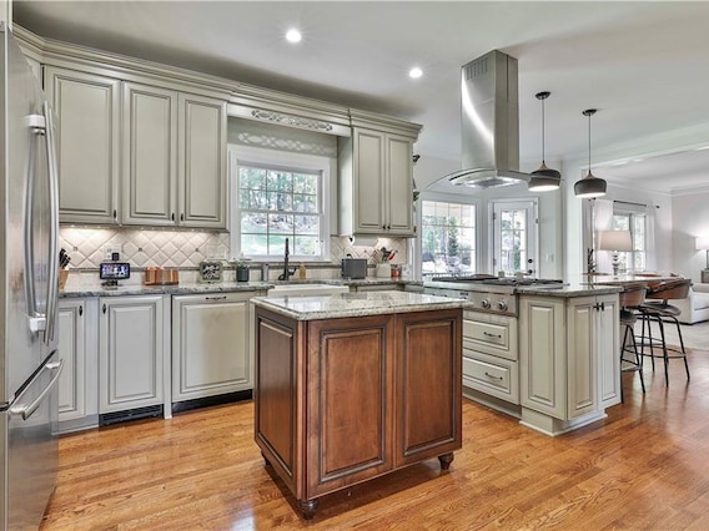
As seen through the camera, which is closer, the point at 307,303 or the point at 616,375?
the point at 307,303

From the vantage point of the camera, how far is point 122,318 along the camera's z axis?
2760 millimetres

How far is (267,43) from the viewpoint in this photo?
118 inches

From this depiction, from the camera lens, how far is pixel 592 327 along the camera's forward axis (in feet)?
8.89

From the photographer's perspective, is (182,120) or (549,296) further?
(182,120)

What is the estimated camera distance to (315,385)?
1.72 meters

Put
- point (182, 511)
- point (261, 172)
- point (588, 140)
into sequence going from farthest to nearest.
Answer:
point (588, 140) > point (261, 172) > point (182, 511)

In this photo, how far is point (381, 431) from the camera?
1.91 m

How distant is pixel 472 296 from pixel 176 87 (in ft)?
9.41

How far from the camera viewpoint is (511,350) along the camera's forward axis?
2878 mm

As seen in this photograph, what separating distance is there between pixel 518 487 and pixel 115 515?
1.91m

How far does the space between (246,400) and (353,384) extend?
1.83 metres

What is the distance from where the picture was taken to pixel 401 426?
197cm

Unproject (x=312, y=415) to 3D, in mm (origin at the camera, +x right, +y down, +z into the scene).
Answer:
(-181, 647, 1726)

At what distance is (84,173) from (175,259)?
0.96m

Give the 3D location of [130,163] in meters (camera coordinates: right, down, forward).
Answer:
(-1.71, -0.77, 3.03)

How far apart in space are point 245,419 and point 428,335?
5.39ft

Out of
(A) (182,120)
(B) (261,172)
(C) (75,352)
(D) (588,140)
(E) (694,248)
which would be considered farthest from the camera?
(E) (694,248)

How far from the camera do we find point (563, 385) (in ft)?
8.51

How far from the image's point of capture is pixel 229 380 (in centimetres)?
317

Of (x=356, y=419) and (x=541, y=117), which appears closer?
(x=356, y=419)

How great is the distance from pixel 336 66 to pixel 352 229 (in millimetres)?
1530

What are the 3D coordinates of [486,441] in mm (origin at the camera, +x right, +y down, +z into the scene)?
(831, 1117, 2555)
